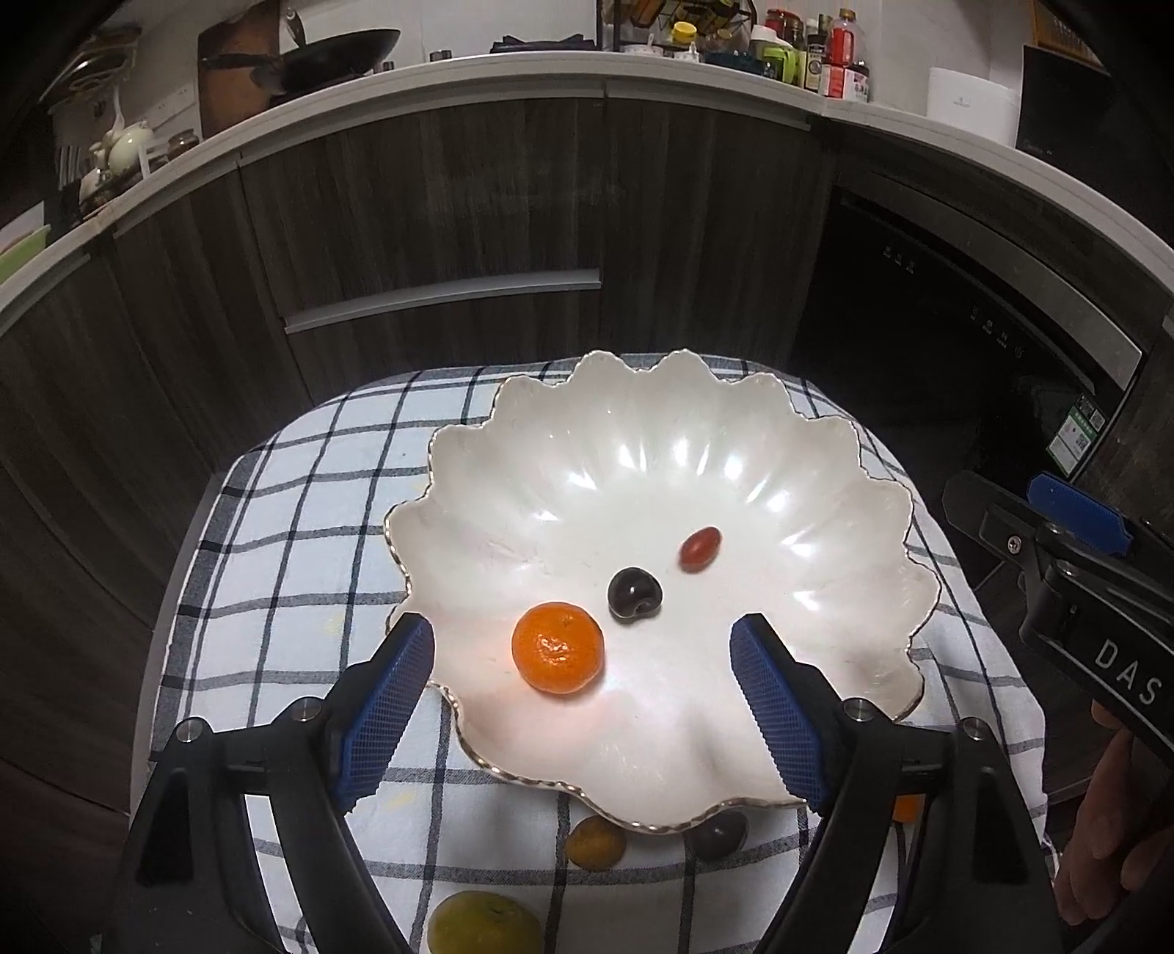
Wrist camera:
Q: To get the dark cherry at (x=633, y=591) over to the small tan-green round fruit at (x=596, y=842), would it have to move closer to the camera or farther from the camera?
A: closer
Q: On the screen, which way vertically is the small tan-green round fruit at (x=596, y=842) from the checked cloth at (x=291, y=588)? Up or down?
A: down
Q: To reach the small tan-green round fruit at (x=596, y=842), which way would the checked cloth at (x=291, y=588) need to slide across the image, right or left?
A: right
Q: Which side of the image would the dark cherry at (x=633, y=591) move toward on its way to the checked cloth at (x=291, y=588), the left or the right?
A: left
Q: Would the robot find the dark cherry at (x=633, y=591) narrow enough for its fingers, which open to 1 cm?
A: no
Q: In image coordinates, is the checked cloth at (x=291, y=588) located right or left of the white scalloped bowl at (x=585, y=478)?
A: left
Q: Does the checked cloth at (x=291, y=588) lie closer to the camera than the small tan-green round fruit at (x=596, y=842), or farther from it?
A: farther
Q: In the image, does the dark cherry at (x=633, y=591) appear up or down from the small tan-green round fruit at (x=596, y=842)?
A: up
